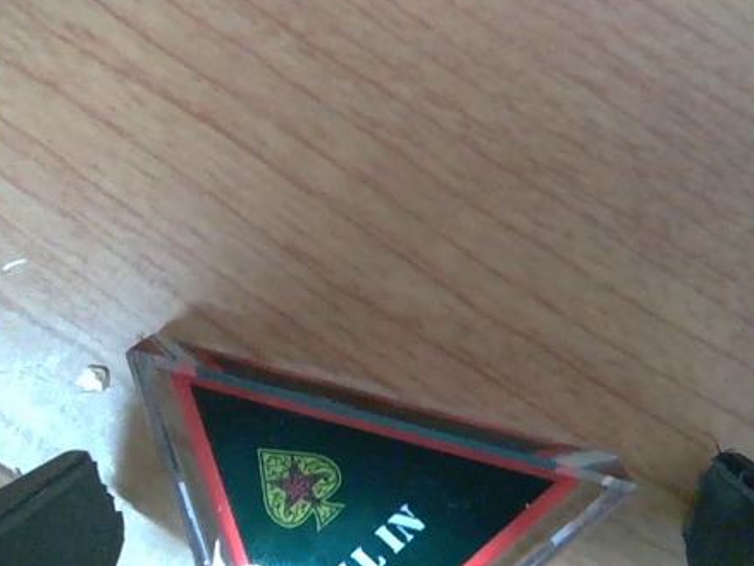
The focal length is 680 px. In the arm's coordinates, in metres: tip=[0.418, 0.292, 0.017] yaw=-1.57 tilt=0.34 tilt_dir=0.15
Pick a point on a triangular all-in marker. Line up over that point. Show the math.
Triangular all-in marker: pixel (362, 523)
Spot straight below the gripper: (399, 487)
Gap right in the picture ≈ -0.005 m
Gap up in the picture ≈ -0.005 m
Picture right, in the arm's axes = (cos(yaw), sin(yaw)) = (cos(-1.57), sin(-1.57)) = (0.001, -1.000)
Picture up, in the arm's axes = (-sin(yaw), cos(yaw)) = (1.000, 0.001)
Move = gap right · picture right + gap up · picture up = -0.005 · (0.001, -1.000) + (-0.005) · (1.000, 0.001) = (-0.005, 0.005) m
New position = tip + move = (0.418, 0.292) + (-0.005, 0.005) = (0.413, 0.297) m
Distance to move = √((-0.005)² + 0.005²) = 0.007 m
Lined up before moving (within 0.02 m)? 0.007 < 0.02, so yes
